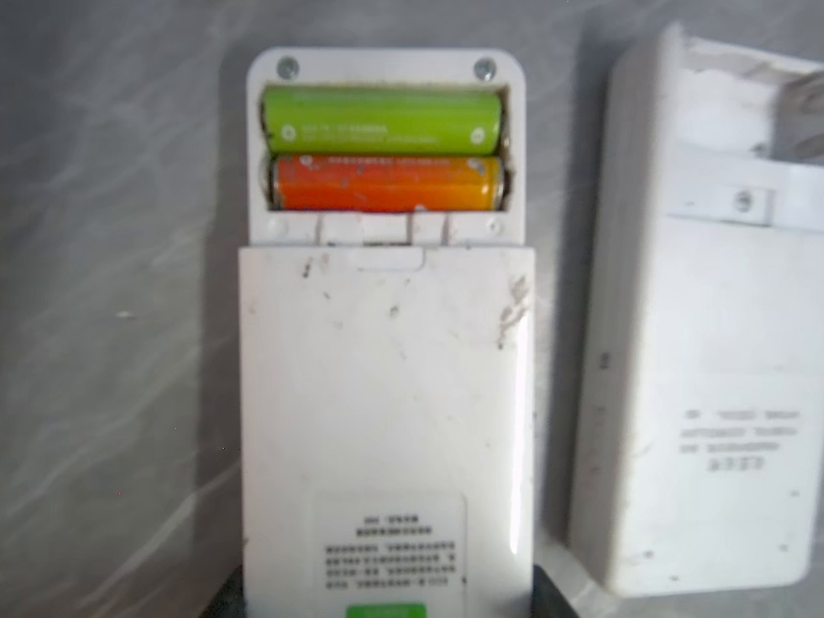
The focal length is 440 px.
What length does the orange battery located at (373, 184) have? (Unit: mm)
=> 42
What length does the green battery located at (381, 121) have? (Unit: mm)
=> 43
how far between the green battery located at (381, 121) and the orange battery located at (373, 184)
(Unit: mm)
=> 11
